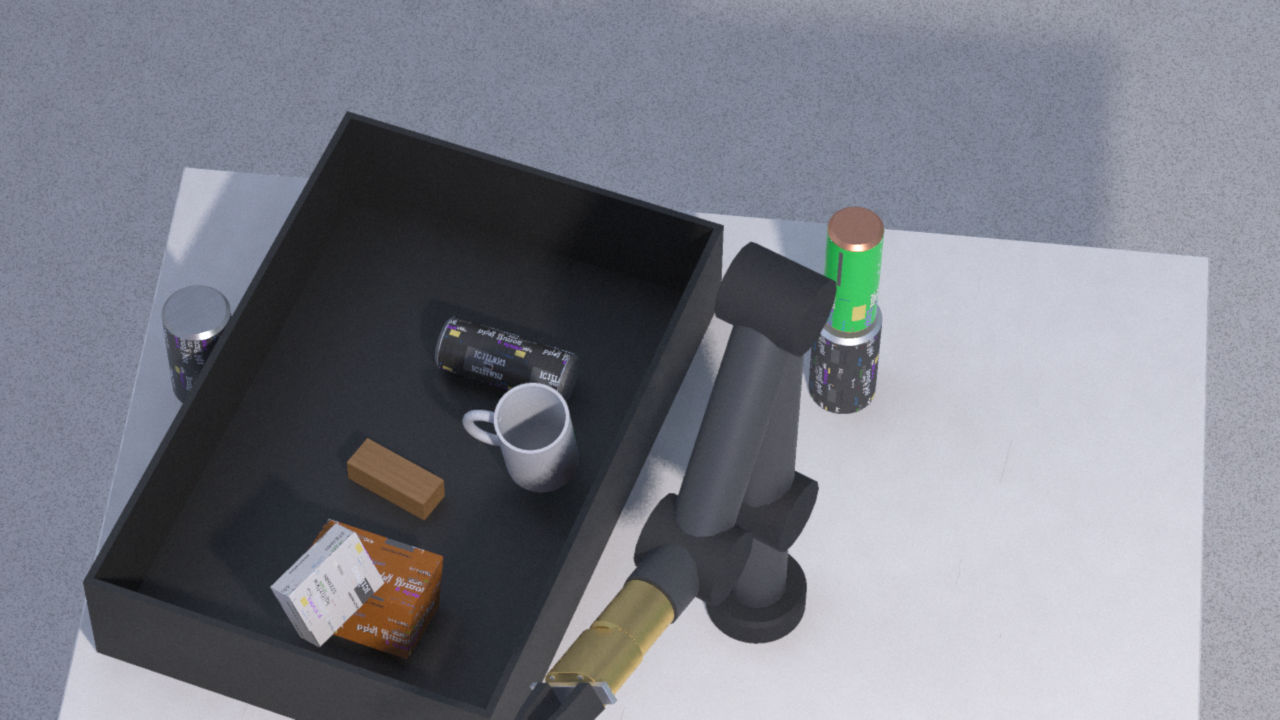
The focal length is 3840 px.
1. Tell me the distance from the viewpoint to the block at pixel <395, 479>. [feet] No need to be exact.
12 feet.
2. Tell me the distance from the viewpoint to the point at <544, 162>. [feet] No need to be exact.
16 feet.
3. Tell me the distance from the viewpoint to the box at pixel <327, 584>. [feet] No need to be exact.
11 feet.
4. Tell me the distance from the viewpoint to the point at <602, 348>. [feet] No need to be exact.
12 feet.
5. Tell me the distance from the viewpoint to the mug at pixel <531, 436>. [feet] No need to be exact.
12 feet.
